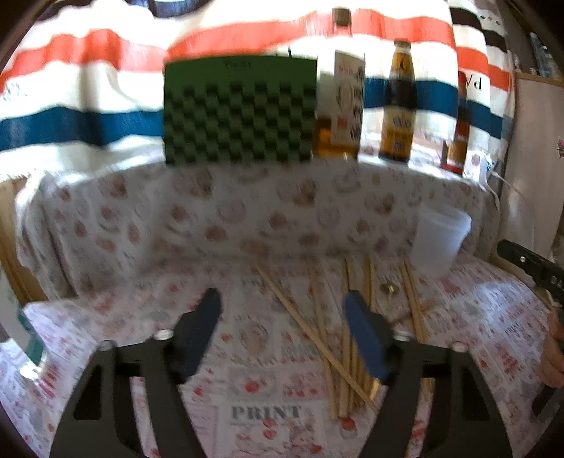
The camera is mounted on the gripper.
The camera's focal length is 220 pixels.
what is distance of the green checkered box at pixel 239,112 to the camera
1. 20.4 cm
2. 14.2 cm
1.
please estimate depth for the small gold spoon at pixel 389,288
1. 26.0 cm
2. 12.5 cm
1.
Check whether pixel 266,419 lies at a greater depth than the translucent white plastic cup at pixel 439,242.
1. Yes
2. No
2.
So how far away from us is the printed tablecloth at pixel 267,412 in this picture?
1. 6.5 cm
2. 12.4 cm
2.
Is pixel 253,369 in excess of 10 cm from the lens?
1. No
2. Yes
2.
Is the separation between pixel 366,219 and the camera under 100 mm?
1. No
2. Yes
1.
